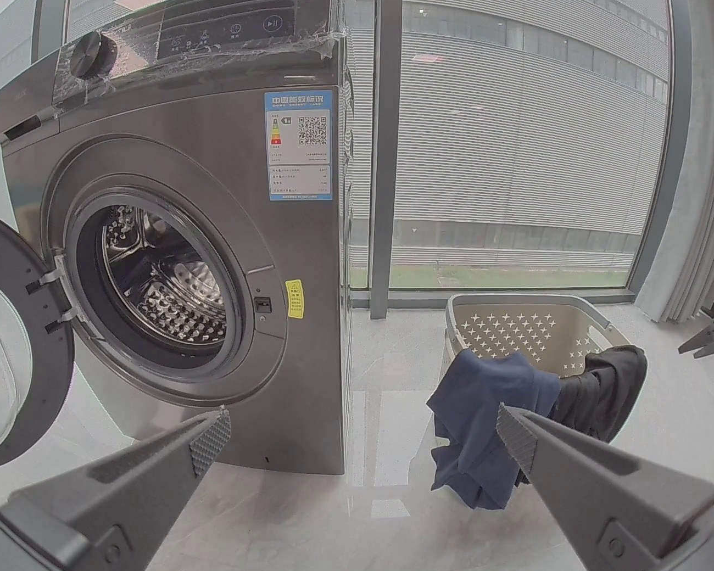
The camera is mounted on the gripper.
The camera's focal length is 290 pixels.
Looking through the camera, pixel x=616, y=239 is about 114.2 cm away.
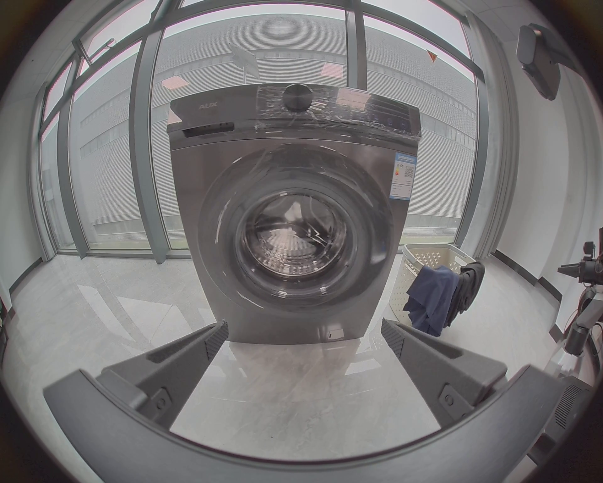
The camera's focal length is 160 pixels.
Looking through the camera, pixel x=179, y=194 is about 32.7 cm away.
